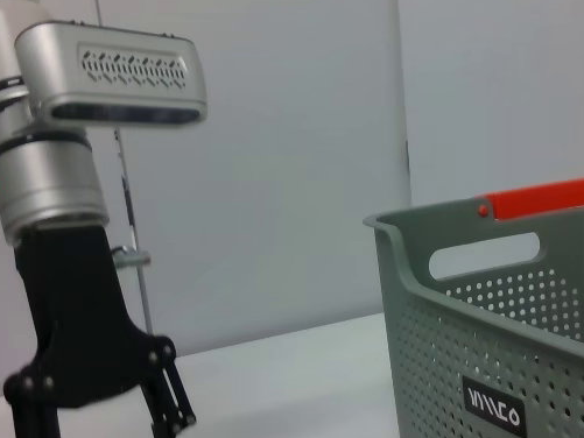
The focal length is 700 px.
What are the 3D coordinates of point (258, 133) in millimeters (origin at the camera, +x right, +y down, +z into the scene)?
(-43, -108, 897)

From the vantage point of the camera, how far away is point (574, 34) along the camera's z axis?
703mm

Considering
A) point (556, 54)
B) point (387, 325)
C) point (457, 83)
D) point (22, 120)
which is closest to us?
point (22, 120)

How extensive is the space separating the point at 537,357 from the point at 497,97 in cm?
51.1

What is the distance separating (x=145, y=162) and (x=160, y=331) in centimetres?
21.4

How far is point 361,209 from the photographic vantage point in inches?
37.27

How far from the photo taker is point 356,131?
0.930 meters

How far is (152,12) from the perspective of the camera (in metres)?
0.847

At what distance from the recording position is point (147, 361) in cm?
43.2

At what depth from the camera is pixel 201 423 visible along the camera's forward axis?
0.681m

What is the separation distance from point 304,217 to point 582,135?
1.183 feet

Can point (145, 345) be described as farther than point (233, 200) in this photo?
No

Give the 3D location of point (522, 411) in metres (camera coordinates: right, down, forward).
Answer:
(0.123, 0.103, 0.371)

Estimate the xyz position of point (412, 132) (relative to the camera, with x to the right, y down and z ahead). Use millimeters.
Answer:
(160, -116, 939)

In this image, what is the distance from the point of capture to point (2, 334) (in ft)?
2.790

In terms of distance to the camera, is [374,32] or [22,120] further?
[374,32]

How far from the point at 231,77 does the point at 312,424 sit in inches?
17.40

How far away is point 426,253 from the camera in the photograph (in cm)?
56.7

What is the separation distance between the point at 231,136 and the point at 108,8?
0.201 meters

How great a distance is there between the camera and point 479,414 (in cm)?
41.4

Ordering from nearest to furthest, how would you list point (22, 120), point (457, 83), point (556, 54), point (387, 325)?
point (22, 120) < point (387, 325) < point (556, 54) < point (457, 83)

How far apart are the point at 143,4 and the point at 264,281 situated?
1.209 feet

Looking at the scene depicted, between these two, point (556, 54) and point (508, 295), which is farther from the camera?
point (556, 54)
